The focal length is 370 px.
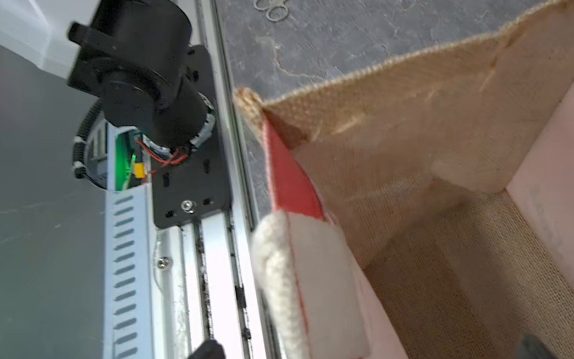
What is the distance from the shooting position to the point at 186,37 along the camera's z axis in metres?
0.331

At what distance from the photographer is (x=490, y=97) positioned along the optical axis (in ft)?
0.573

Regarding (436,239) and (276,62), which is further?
(276,62)

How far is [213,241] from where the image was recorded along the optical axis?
14.72 inches

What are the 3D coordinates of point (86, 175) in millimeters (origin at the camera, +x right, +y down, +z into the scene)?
(-199, -7, 433)

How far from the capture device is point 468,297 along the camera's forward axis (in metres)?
0.295

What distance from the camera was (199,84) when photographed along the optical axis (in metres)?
0.446

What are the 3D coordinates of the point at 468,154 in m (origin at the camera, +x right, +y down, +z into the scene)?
(0.120, -0.015, 0.228)

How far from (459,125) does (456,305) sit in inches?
6.76

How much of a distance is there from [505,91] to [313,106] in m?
0.109

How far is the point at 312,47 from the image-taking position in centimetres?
44.3

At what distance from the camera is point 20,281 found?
40.8 centimetres

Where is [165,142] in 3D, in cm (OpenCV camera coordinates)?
(-11.3, -3.6, 39.3)

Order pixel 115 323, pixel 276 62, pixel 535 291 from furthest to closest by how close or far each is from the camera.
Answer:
pixel 276 62 > pixel 115 323 > pixel 535 291

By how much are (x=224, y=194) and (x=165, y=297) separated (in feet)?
0.315

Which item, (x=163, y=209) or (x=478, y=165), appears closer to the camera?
(x=478, y=165)

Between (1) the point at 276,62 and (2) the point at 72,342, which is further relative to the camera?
(1) the point at 276,62

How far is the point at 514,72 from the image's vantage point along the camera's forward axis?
0.163m

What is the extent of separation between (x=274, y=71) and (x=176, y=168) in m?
0.147

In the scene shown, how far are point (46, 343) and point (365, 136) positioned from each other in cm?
34.7

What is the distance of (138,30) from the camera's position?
298 mm

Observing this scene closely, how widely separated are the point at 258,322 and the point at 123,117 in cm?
19.7

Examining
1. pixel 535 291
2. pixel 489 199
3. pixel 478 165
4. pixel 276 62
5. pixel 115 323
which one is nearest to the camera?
pixel 478 165
